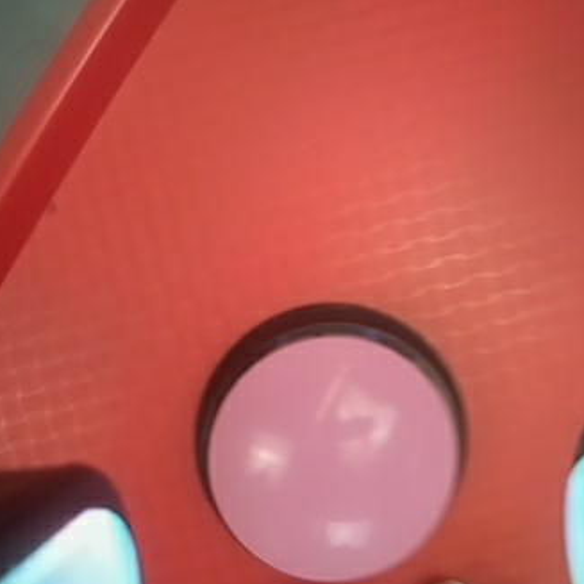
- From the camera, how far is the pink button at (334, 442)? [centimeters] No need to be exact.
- The pink button at (334, 442) sits about 16 cm away.
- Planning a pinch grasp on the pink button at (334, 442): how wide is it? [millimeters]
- Looks like 69 mm.
